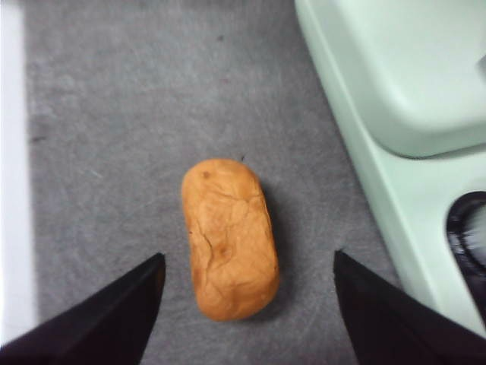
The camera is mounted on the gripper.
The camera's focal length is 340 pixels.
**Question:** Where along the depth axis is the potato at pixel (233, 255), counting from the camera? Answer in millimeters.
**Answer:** 171

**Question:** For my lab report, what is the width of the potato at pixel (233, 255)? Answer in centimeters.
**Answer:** 4.2

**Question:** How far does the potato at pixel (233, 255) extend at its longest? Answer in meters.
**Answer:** 0.085

